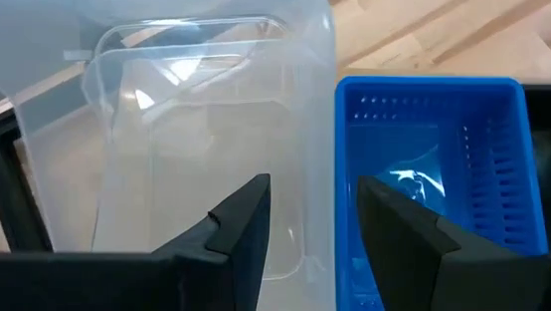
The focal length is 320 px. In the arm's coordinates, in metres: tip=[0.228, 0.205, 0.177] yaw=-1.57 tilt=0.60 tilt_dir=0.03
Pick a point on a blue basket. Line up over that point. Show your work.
Blue basket: pixel (433, 132)
Spot straight below the gripper: (305, 205)
Gap right in the picture ≈ 0.103 m
Gap up in the picture ≈ 0.057 m
Picture right, in the arm's axes = (cos(yaw), sin(yaw)) = (cos(-1.57), sin(-1.57)) = (0.001, -1.000)
Picture up, in the arm's axes = (-sin(yaw), cos(yaw)) = (1.000, 0.001)
Move = gap right * picture right + gap up * picture up = 0.103 * (0.001, -1.000) + 0.057 * (1.000, 0.001) = (0.057, -0.103) m
Target = tip + move = (0.228, 0.205) + (0.057, -0.103) = (0.285, 0.102) m
Distance to move = sqrt(0.057^2 + (-0.103)^2) = 0.118 m
Lined up already (within 0.02 m)? 0.118 >= 0.02, so no
